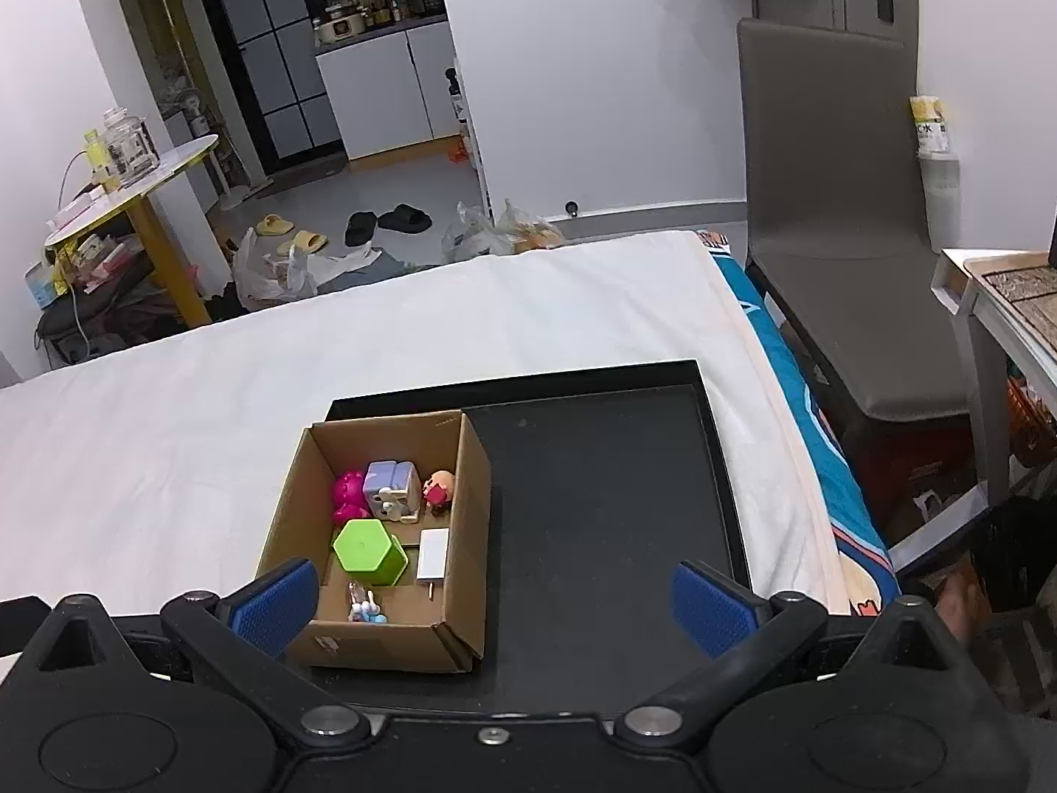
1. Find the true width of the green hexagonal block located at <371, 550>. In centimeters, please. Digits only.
6.4
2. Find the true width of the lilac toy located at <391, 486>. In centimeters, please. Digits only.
5.0
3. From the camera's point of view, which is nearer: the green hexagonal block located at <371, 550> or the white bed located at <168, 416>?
green hexagonal block
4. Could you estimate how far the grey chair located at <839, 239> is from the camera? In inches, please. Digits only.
29.3
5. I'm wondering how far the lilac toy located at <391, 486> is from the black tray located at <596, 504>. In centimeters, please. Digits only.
18.0
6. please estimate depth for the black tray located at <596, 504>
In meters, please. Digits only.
0.477
